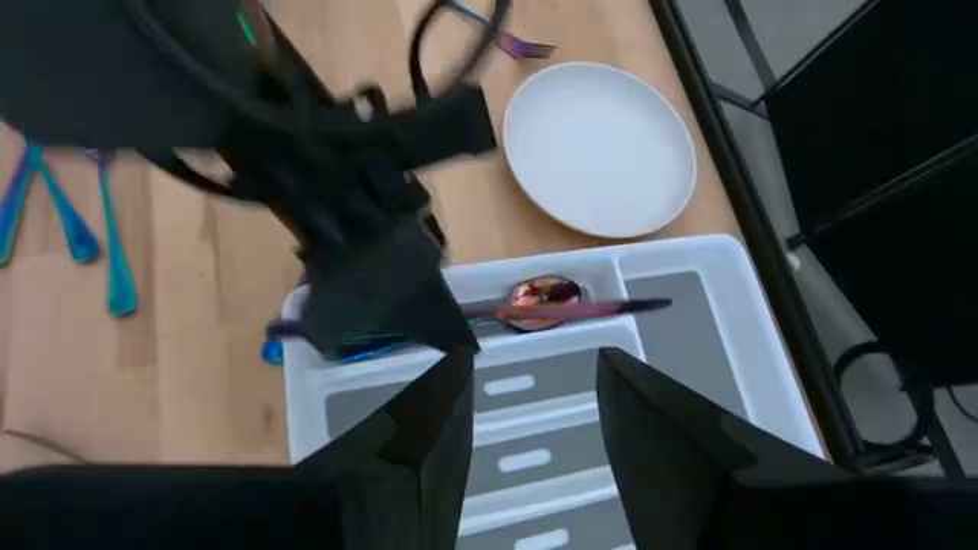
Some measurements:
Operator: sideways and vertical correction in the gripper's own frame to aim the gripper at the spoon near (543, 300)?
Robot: Aligning the claw with the spoon near (543, 300) in the gripper frame takes 1.2 in to the right and 4.2 in down.
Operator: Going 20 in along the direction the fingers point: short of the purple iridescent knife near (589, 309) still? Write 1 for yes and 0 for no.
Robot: 0
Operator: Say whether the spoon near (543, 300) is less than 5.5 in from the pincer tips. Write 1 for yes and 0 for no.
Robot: 0
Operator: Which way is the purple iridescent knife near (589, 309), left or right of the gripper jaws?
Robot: That's right.
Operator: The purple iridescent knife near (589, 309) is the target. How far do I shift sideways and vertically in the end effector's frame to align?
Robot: Shift 2.8 in to the right and 4.6 in down.
